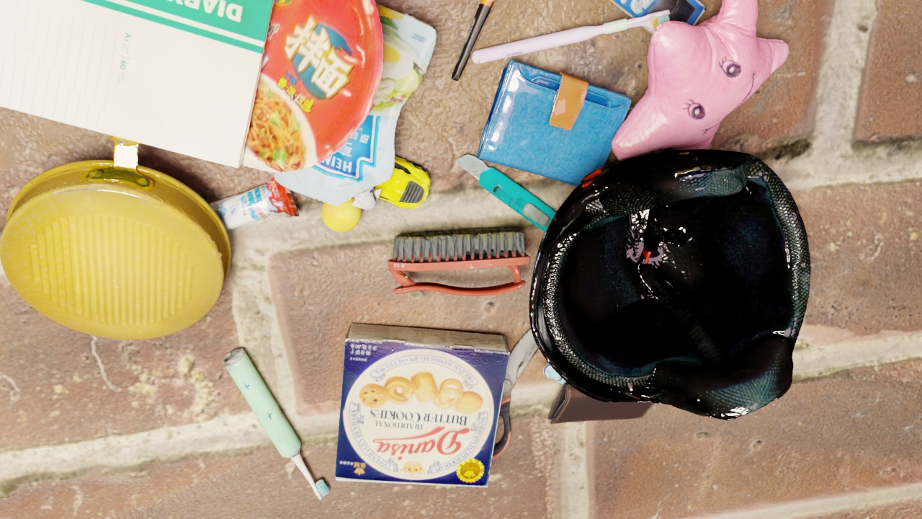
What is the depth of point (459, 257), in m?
0.66
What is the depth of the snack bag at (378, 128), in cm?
62.2
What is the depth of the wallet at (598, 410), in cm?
79.0
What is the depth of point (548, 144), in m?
0.65
